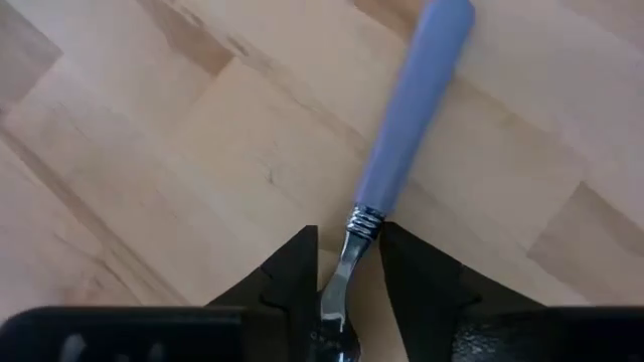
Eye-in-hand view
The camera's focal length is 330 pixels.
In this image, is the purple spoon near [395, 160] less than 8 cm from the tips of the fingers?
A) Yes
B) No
A)
